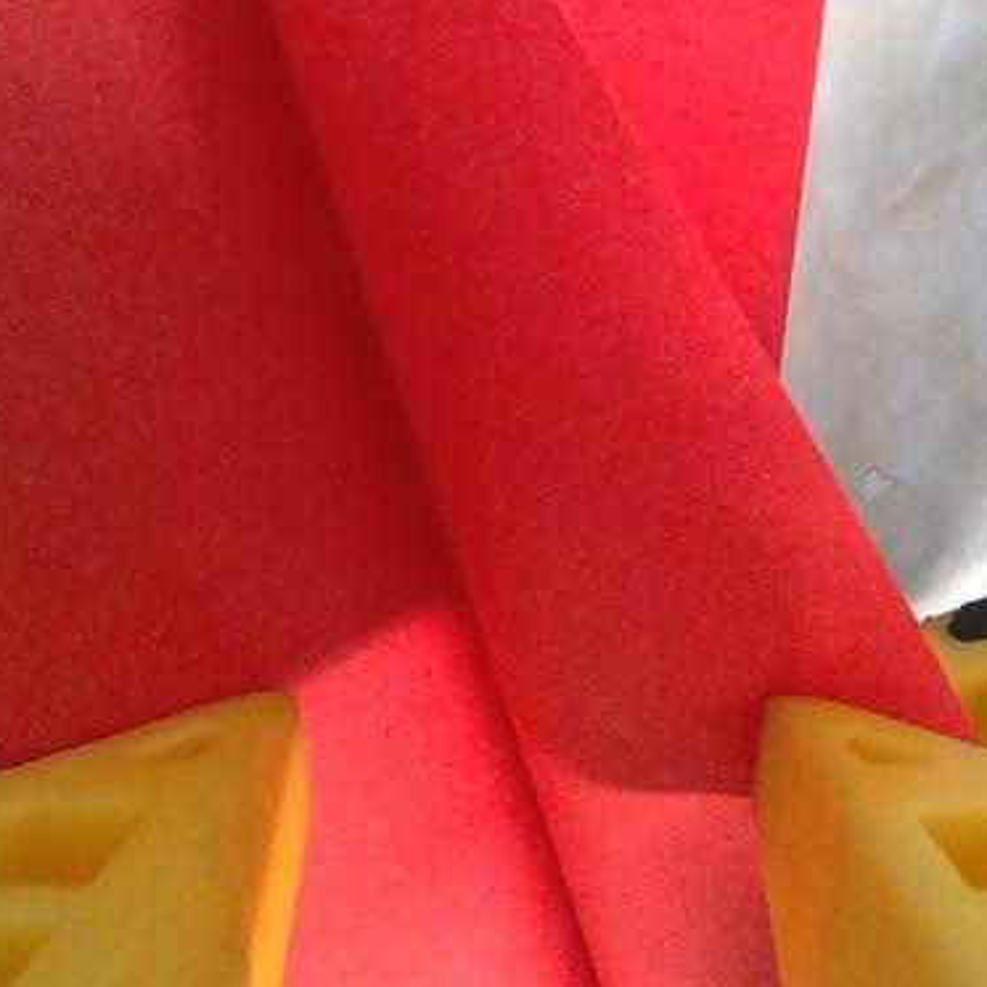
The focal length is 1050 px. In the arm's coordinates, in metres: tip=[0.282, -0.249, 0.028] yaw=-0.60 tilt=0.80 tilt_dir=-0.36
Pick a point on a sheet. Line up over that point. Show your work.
Sheet: pixel (141, 252)
Going straight down, the gripper lands at: (528, 746)
Gap right in the picture ≈ -0.025 m
Gap up in the picture ≈ 0.045 m
Picture right, in the arm's axes = (cos(yaw), sin(yaw)) = (cos(-0.60), sin(-0.60)) = (0.825, -0.565)
Picture up, in the arm's axes = (-sin(yaw), cos(yaw)) = (0.565, 0.825)
Move = gap right · picture right + gap up · picture up = -0.025 · (0.825, -0.565) + 0.045 · (0.565, 0.825) = (0.005, 0.051) m
New position = tip + move = (0.282, -0.249) + (0.005, 0.051) = (0.287, -0.198) m
Length of the move = √(0.005² + 0.051²) = 0.051 m
Lined up to begin with (within 0.02 m)? 0.051 ≥ 0.02, so no
